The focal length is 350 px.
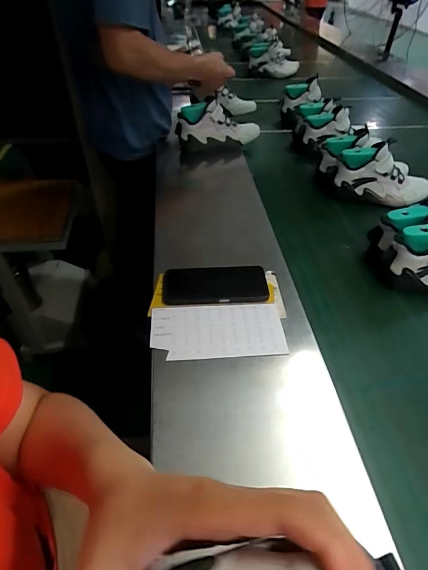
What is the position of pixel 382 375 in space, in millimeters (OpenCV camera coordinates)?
(239, 129, 500)

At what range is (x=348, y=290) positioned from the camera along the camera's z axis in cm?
62.5

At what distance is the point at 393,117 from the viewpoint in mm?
1402

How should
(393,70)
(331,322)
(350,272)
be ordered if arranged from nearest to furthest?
1. (331,322)
2. (350,272)
3. (393,70)

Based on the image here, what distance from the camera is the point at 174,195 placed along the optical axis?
0.945 meters

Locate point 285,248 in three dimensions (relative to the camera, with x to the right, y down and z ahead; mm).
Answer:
(150, -77, 745)

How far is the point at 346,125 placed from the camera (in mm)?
973

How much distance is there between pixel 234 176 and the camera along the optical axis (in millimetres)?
919

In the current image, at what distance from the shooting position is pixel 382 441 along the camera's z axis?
43.9 cm

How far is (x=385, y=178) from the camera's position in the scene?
79.2 cm

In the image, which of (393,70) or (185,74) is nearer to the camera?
(185,74)

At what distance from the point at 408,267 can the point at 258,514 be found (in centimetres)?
55.6

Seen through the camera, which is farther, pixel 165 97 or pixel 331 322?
pixel 165 97

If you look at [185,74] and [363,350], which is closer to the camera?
[363,350]

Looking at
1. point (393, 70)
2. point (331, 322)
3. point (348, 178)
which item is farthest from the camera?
point (393, 70)

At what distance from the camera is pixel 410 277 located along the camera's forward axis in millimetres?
606

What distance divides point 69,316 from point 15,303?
0.267m

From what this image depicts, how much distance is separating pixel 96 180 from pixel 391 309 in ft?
4.178

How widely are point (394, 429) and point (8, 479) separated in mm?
436

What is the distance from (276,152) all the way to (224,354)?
852mm

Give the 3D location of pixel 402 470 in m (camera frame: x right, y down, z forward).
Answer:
(0.223, 0.220, 0.416)

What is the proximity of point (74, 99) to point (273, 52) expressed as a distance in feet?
3.158

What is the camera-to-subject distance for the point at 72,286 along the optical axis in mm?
1435
